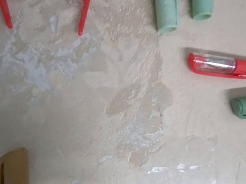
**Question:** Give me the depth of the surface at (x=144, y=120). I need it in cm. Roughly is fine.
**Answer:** 16 centimeters

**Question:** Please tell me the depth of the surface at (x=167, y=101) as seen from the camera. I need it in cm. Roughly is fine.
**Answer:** 16 centimeters

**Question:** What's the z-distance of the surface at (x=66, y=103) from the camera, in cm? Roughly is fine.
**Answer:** 15 centimeters

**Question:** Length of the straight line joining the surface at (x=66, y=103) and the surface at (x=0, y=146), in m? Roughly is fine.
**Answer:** 0.05 meters

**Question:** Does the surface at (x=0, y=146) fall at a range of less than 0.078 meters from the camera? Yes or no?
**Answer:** no

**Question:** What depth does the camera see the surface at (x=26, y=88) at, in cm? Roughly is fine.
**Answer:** 14 centimeters

